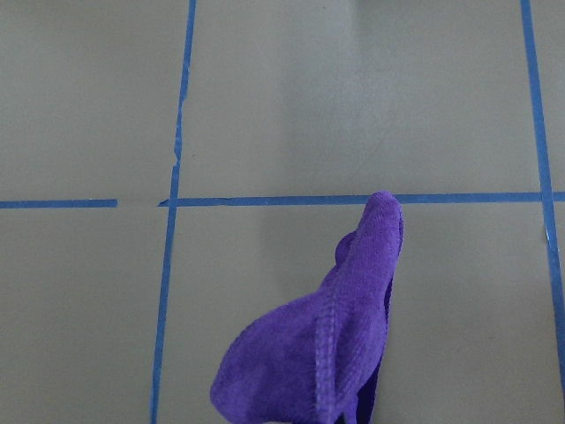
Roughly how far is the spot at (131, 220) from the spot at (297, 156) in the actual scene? 20.9 centimeters.
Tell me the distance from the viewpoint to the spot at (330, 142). 46.1 centimeters.
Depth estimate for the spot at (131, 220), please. 48.2 centimeters.
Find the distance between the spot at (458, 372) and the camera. 38.9 centimeters.
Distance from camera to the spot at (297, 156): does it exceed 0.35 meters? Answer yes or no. Yes.
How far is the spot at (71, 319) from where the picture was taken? 46.9 centimeters.
